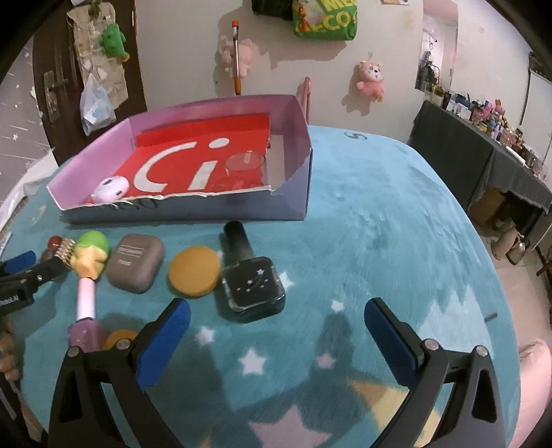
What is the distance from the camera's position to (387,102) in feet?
3.199

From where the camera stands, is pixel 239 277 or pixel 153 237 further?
pixel 153 237

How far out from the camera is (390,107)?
996mm

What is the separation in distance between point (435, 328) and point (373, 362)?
58 mm

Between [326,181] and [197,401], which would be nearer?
[197,401]

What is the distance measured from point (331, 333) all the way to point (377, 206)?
0.141 m

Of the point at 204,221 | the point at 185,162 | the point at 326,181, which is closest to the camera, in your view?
the point at 204,221

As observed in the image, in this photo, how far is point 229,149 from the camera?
0.277 metres

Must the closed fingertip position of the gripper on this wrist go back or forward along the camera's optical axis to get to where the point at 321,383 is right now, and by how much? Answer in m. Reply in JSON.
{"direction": "back", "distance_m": 0.031}

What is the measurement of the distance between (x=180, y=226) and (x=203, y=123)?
0.219 m

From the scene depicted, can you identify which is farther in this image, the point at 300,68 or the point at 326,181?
the point at 300,68

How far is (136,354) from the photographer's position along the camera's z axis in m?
0.057

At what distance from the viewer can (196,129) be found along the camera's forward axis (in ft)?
0.996

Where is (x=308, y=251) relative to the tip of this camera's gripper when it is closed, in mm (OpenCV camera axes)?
(24, -27, 33)

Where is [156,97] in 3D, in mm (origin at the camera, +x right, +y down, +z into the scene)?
(-799, -943, 998)

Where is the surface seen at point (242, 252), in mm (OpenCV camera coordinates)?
(-23, 9, 142)

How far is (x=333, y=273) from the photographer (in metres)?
0.148

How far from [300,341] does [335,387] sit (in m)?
0.036

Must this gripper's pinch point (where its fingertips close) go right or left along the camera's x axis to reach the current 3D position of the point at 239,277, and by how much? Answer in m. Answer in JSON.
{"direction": "left", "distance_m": 0.023}

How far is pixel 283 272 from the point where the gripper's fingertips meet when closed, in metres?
0.024

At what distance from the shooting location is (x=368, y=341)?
0.372ft

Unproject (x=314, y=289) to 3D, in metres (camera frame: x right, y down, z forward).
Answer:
(0.026, 0.034, 0.140)

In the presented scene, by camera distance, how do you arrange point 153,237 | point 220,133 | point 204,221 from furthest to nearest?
point 220,133 > point 204,221 > point 153,237

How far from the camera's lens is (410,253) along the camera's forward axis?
0.158 metres

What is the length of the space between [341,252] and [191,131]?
0.310 metres

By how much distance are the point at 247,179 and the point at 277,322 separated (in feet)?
0.506

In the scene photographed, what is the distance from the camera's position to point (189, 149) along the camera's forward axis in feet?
0.945
